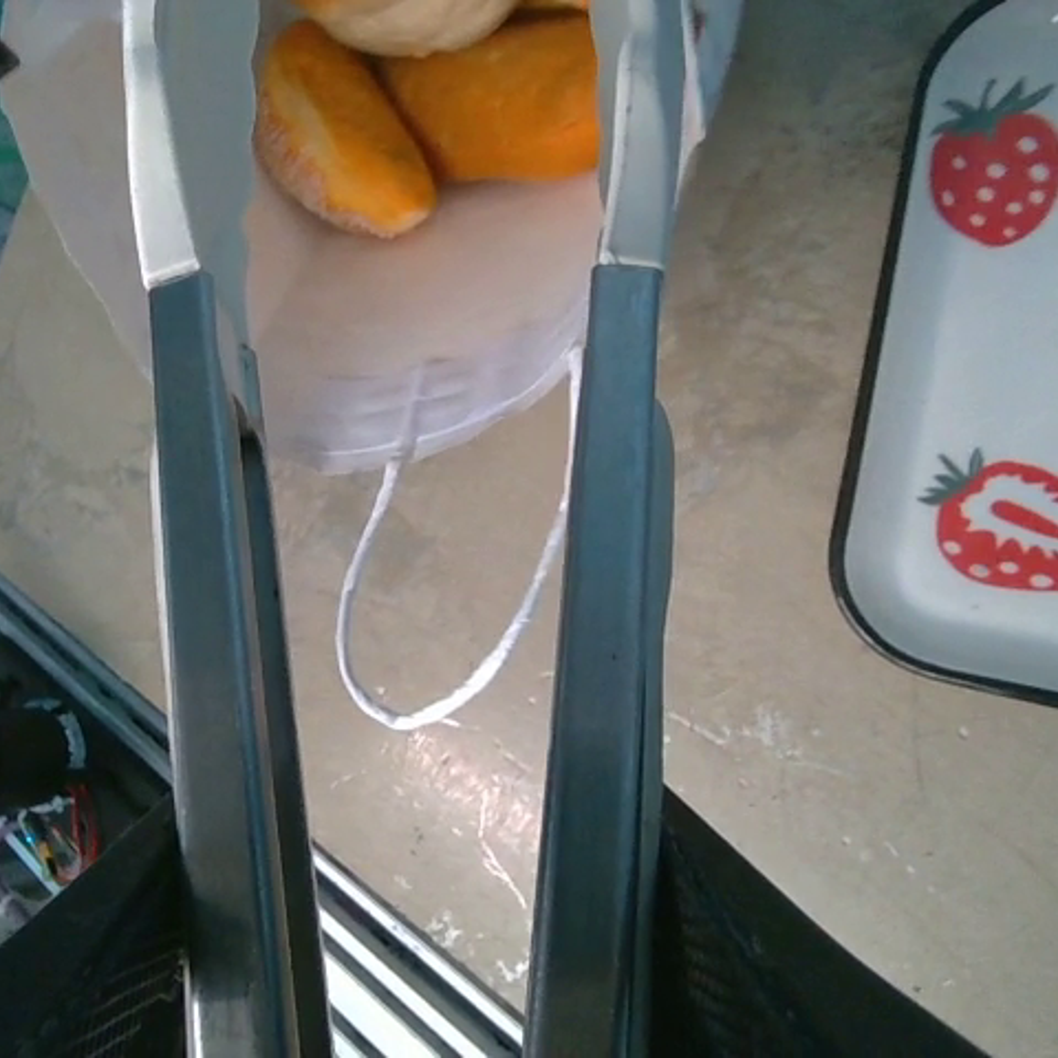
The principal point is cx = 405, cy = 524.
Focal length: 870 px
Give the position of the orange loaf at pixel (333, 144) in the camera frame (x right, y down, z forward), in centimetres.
(-3.0, -16.1, 36.5)

